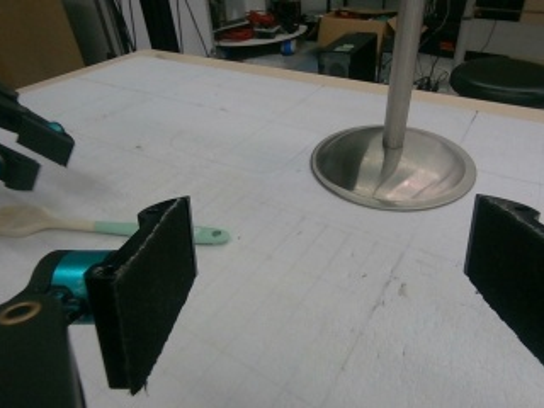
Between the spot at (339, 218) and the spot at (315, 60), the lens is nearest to the spot at (339, 218).
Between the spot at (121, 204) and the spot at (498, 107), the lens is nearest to the spot at (121, 204).
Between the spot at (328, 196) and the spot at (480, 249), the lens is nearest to the spot at (480, 249).
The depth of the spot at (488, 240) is 8.8cm.
